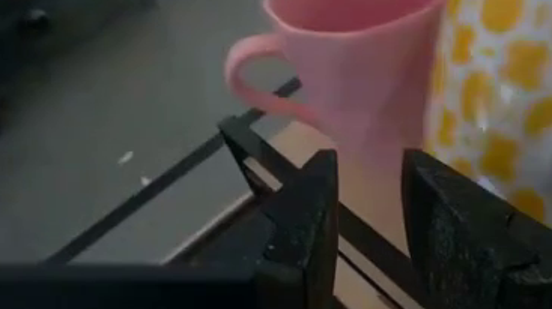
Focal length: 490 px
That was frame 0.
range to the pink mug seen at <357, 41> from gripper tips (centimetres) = 9
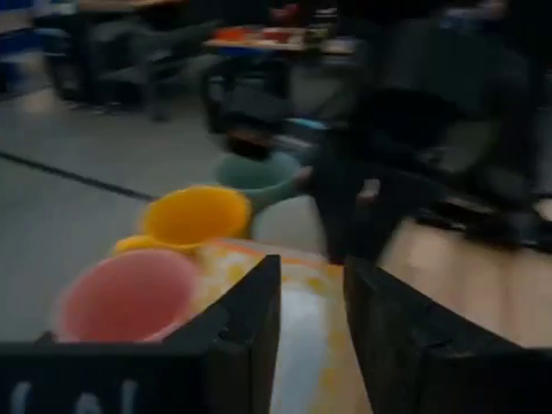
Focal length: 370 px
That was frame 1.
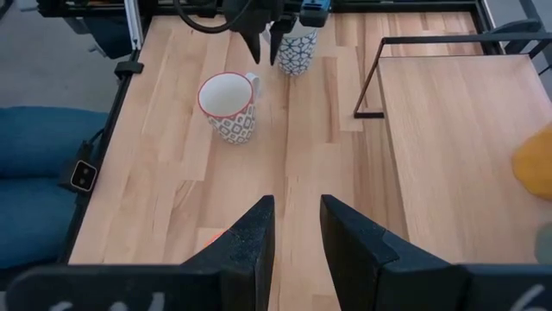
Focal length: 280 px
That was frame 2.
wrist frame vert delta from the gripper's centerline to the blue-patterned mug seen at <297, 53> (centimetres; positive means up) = 5
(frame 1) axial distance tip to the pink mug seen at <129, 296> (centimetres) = 13
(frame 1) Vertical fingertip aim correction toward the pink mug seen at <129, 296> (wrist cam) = down
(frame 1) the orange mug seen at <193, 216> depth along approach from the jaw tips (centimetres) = 22
